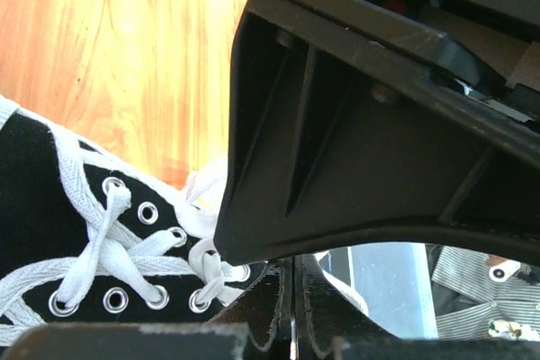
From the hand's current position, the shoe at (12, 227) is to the left.
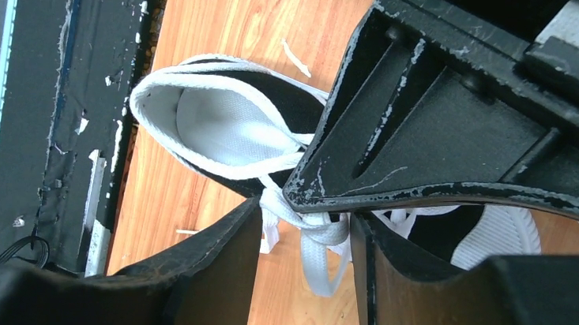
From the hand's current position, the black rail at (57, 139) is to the left.
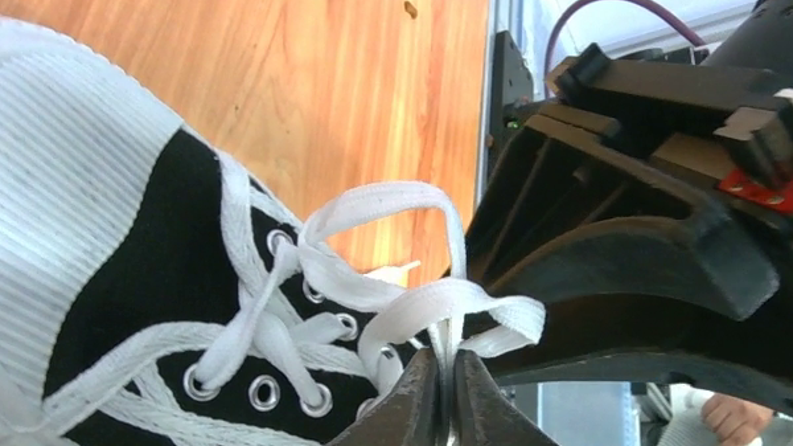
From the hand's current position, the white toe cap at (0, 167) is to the left.
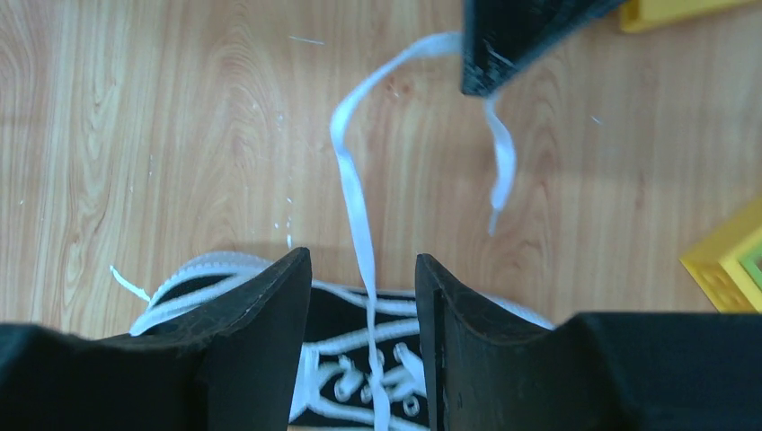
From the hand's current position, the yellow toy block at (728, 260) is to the right.
